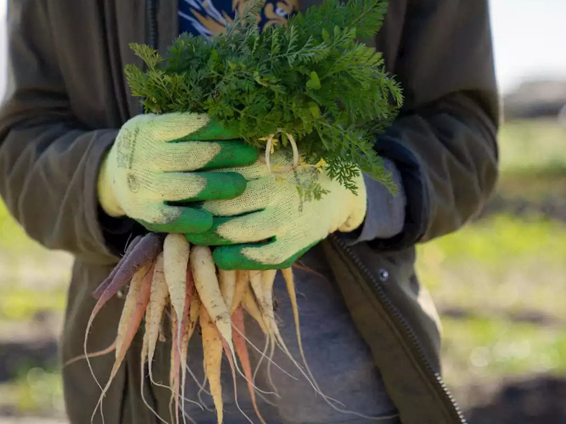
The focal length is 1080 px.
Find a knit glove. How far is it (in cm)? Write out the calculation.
Pixel: (279, 218)
Endpoints: (190, 241), (364, 191)
Apparent size = √((364 - 190)² + (241 - 191)²) = 181 px
True size ≈ 18.8 cm
Distance from the camera = focal length · true size / apparent size = 1080 · 18.8 / 181 = 112.2 cm
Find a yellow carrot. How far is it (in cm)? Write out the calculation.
Pixel: (155, 312)
Endpoints: (151, 381), (162, 254)
Apparent size = √((162 - 151)² + (381 - 254)²) = 127 px
True size ≈ 13.8 cm
Distance from the camera = focal length · true size / apparent size = 1080 · 13.8 / 127 = 117.4 cm
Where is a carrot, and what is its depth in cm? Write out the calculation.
Pixel: (123, 276)
Endpoints: (84, 354), (152, 233)
Apparent size = √((152 - 84)² + (354 - 233)²) = 139 px
True size ≈ 14.7 cm
Distance from the camera = focal length · true size / apparent size = 1080 · 14.7 / 139 = 114.2 cm
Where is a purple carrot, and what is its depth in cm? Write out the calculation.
Pixel: (116, 269)
Endpoints: (94, 298), (139, 236)
Apparent size = √((139 - 94)² + (298 - 236)²) = 77 px
True size ≈ 8.2 cm
Distance from the camera = focal length · true size / apparent size = 1080 · 8.2 / 77 = 115.0 cm
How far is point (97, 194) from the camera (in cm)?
118.4
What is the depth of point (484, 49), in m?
1.300
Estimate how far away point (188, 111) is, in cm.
110.5
